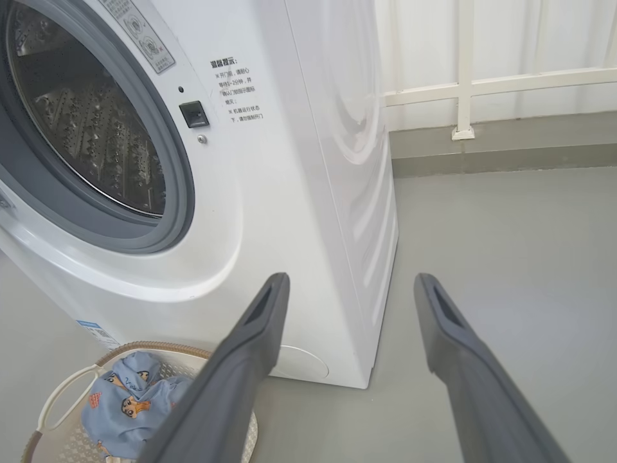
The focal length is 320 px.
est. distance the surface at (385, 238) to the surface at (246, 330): 54.9 centimetres
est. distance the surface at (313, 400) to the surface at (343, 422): 6.2 centimetres
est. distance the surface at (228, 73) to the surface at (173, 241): 24.7 centimetres
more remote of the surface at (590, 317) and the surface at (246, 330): the surface at (590, 317)
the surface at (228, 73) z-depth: 23.3 centimetres
